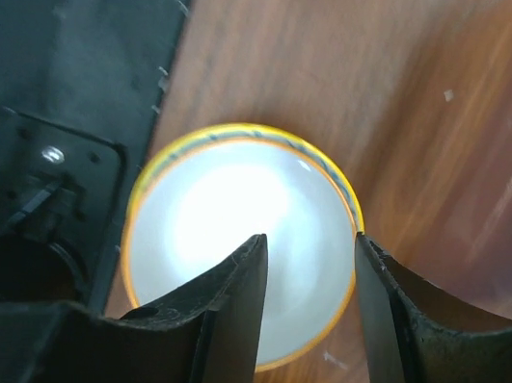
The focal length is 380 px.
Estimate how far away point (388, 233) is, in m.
0.26
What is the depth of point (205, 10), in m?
0.21
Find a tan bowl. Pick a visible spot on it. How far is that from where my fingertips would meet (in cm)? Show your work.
Where the fingertips would meet: pixel (309, 241), depth ≈ 14.9 cm
Tan bowl: pixel (210, 219), depth ≈ 19.8 cm
Forward = object depth − fingertip depth = 19.8 − 14.9 = 4.9 cm
Right of the fingertips ≈ -5.2 cm
Down from the fingertips ≈ -0.5 cm
Distance = √(forward² + right² + down²) = √(4.9² + (-5.2)² + (-0.5)²) = 7.2 cm
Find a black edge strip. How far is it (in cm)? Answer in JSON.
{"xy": [85, 45], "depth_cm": 21.1}
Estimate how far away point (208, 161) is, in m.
0.18
